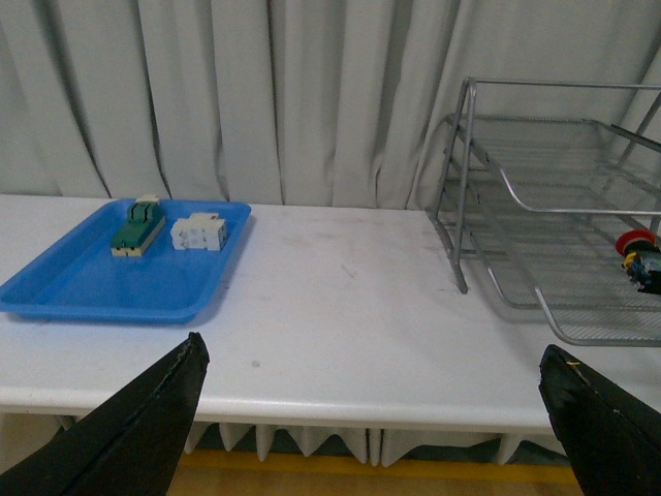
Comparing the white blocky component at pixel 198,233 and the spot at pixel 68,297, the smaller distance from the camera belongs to the spot at pixel 68,297.
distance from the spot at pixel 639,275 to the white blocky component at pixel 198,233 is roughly 58.0 centimeters
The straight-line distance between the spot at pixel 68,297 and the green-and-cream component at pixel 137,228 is 15.7 centimeters.
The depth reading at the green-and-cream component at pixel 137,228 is 66.4 centimeters.
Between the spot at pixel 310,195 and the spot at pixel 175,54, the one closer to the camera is the spot at pixel 175,54.
